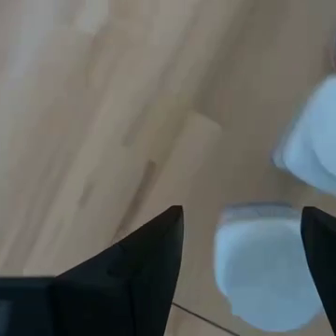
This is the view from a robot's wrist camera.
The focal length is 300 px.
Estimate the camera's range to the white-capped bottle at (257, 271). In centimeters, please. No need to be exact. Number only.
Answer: 11
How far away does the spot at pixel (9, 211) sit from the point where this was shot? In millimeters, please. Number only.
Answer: 278
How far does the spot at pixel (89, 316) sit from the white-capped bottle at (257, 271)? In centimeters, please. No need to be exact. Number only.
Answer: 8
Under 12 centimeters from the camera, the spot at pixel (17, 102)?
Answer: no
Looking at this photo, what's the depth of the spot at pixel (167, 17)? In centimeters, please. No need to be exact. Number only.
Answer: 24
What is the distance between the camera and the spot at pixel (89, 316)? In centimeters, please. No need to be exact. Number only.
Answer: 4
